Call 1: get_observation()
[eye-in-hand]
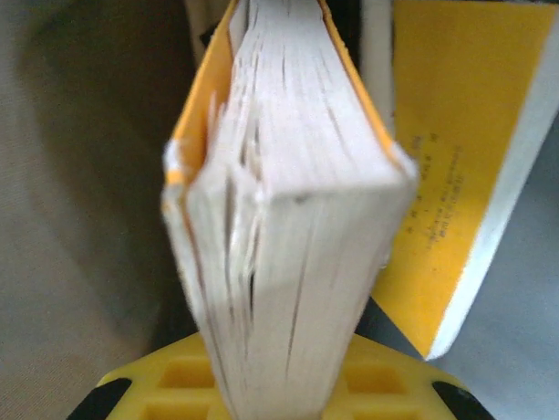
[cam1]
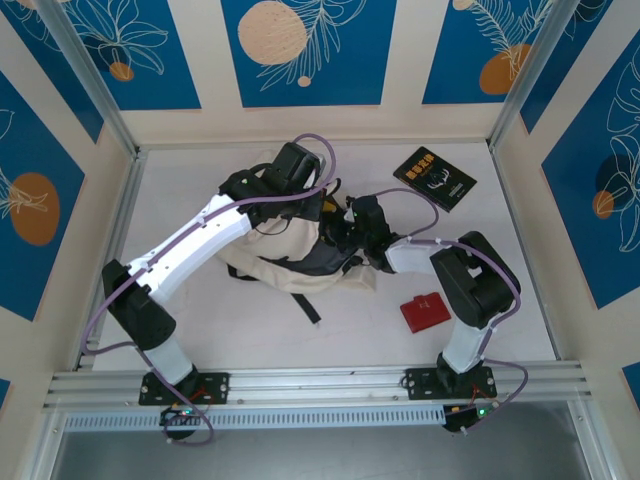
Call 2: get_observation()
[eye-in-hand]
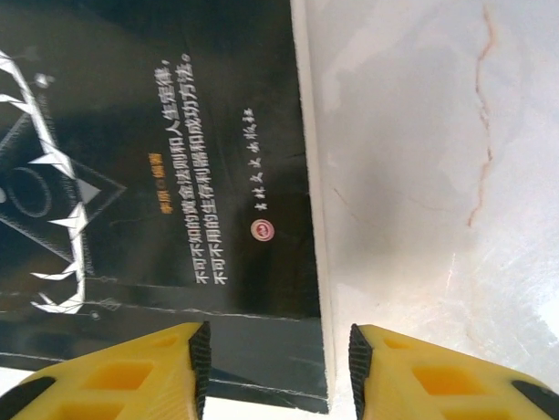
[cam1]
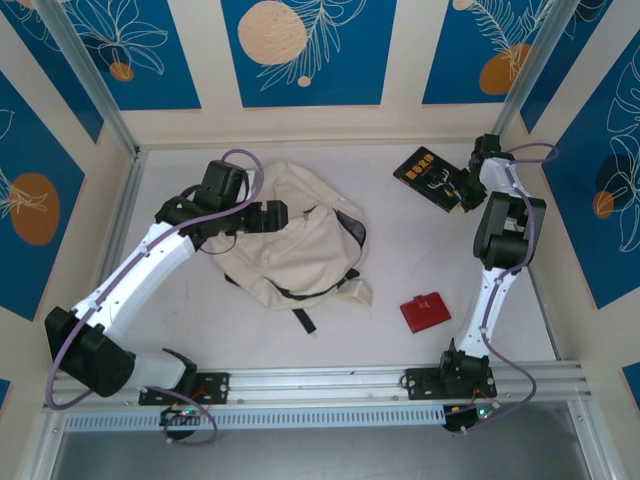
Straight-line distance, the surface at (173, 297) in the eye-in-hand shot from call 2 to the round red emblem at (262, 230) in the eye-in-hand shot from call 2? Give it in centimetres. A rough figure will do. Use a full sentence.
The distance separating the surface at (173, 297) in the eye-in-hand shot from call 2 and the round red emblem at (262, 230) in the eye-in-hand shot from call 2 is roughly 4 centimetres.
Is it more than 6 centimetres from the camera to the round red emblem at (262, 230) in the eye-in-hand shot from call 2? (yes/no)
Yes.
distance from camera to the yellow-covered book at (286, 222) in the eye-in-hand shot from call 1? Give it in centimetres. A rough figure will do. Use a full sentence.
From where the picture was taken, the yellow-covered book at (286, 222) in the eye-in-hand shot from call 1 is about 4 centimetres away.
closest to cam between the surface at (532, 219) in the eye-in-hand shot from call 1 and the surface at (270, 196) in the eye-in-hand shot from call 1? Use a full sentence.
Comparing how far the surface at (532, 219) in the eye-in-hand shot from call 1 and the surface at (270, 196) in the eye-in-hand shot from call 1 are from the camera, the nearer is the surface at (270, 196) in the eye-in-hand shot from call 1.
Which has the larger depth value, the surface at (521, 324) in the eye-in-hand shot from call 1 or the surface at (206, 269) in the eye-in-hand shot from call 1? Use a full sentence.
Between the surface at (521, 324) in the eye-in-hand shot from call 1 and the surface at (206, 269) in the eye-in-hand shot from call 1, the object deeper in the scene is the surface at (521, 324) in the eye-in-hand shot from call 1.
